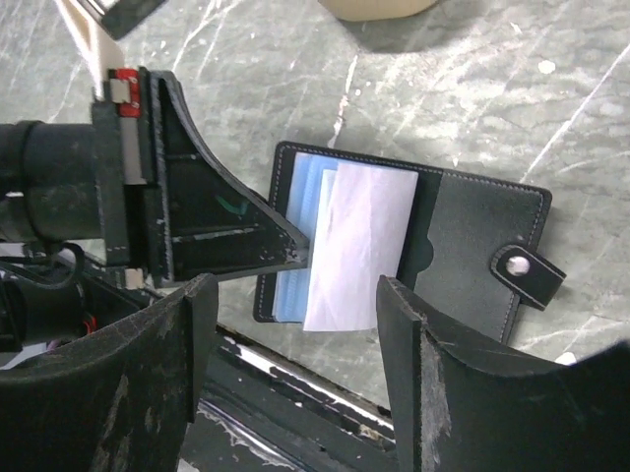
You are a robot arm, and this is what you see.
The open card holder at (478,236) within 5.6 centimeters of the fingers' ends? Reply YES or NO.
NO
